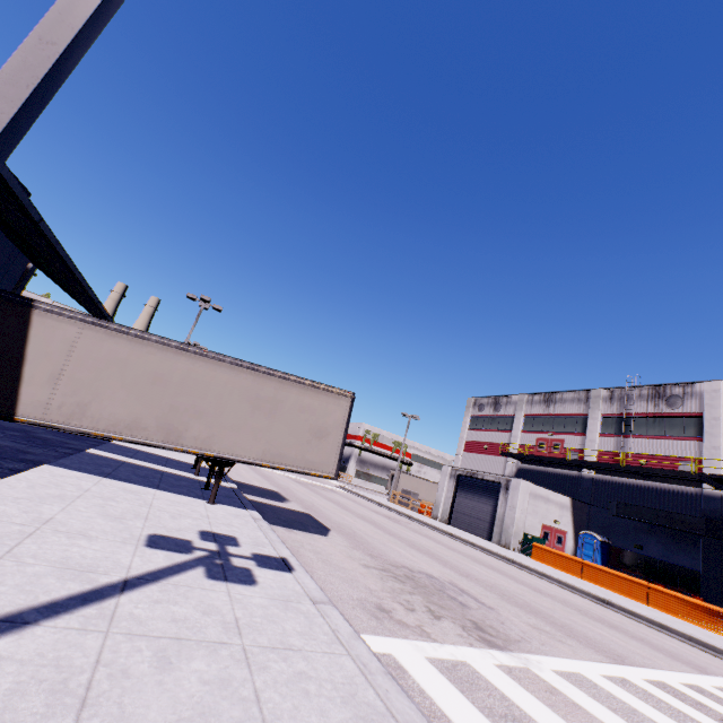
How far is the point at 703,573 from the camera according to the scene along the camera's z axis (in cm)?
2209

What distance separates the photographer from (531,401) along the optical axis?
38.3m

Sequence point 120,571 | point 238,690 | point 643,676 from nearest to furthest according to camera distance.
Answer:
point 238,690 → point 120,571 → point 643,676

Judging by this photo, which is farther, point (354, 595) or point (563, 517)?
point (563, 517)

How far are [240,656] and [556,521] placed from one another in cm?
3003

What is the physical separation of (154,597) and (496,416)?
4191 cm

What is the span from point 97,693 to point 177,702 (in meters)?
0.55

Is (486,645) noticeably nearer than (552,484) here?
Yes

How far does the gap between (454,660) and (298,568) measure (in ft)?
9.51

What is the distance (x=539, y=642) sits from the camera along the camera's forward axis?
25.3 ft

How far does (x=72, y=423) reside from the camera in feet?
28.5

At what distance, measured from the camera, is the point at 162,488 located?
9.98 metres

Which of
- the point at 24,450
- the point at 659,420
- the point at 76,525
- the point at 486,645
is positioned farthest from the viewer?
the point at 659,420

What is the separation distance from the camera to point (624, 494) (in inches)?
1086

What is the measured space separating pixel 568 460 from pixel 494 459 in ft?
36.6

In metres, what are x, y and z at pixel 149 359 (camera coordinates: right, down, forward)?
(-5.62, -0.04, 9.59)

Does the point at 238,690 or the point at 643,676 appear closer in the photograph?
the point at 238,690

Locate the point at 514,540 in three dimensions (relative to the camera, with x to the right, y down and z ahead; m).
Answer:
(10.65, 12.46, 25.16)

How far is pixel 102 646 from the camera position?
303cm

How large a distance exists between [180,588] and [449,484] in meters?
31.2

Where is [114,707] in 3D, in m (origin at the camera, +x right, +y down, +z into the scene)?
(-1.69, 2.37, 2.47)

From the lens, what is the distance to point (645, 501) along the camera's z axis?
26234mm

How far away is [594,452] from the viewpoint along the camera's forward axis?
30453mm
